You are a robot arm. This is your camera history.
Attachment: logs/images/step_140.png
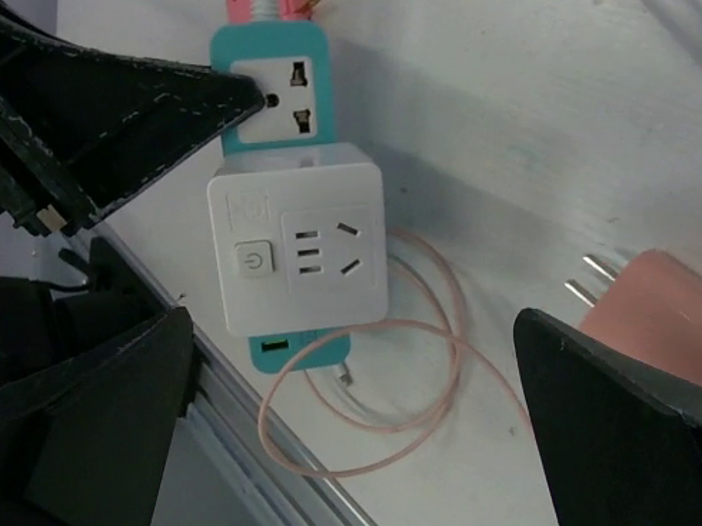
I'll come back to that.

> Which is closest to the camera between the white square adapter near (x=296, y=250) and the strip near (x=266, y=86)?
The white square adapter
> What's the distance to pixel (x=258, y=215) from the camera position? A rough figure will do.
185mm
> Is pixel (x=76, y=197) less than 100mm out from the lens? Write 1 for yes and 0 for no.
0
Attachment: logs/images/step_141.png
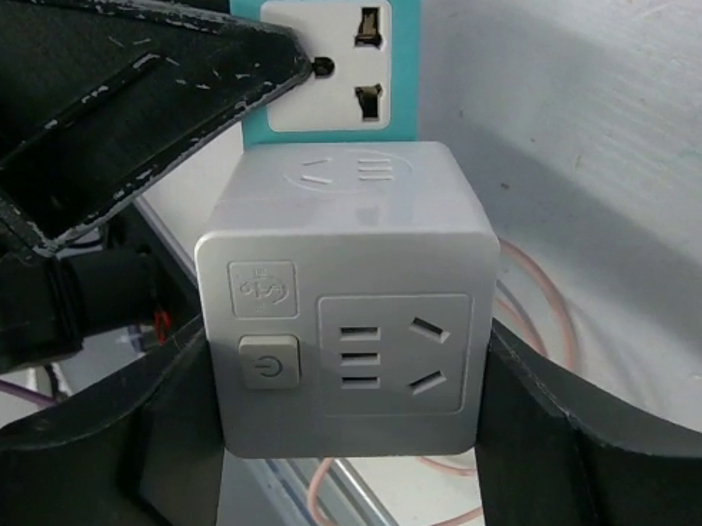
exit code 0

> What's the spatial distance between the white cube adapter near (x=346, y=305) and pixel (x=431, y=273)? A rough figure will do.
17mm
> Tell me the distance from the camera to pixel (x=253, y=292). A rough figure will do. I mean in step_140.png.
192mm
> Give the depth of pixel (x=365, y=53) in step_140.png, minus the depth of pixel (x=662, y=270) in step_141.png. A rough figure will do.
108mm
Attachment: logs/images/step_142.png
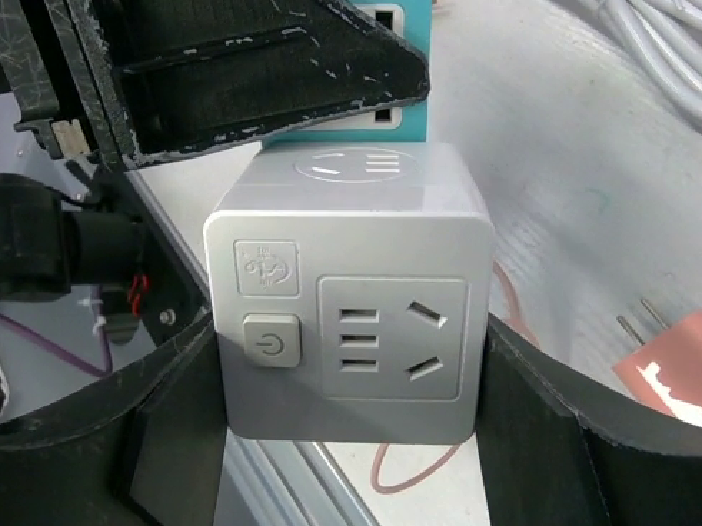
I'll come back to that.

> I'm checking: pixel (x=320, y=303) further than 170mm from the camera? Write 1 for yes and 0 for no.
0
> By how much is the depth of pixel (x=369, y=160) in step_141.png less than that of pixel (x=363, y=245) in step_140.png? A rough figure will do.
56mm
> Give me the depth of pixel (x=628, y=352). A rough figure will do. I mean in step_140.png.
184mm
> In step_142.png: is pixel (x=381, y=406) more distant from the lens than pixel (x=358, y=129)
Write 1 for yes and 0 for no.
0
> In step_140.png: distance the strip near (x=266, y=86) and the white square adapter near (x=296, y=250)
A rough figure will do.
80mm
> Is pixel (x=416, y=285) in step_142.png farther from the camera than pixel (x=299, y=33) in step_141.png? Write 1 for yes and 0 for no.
0
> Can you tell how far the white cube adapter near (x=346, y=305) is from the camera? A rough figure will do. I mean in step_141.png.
108mm
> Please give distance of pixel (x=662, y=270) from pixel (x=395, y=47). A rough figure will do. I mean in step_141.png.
107mm
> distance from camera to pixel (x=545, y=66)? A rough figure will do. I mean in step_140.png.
216mm
